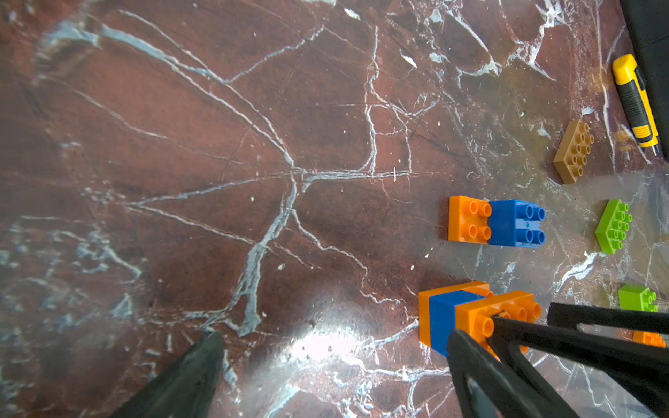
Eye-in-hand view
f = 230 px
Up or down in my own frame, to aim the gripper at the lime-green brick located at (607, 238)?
down
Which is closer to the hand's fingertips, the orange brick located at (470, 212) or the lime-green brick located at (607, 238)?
orange brick
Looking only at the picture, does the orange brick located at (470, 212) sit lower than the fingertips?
no
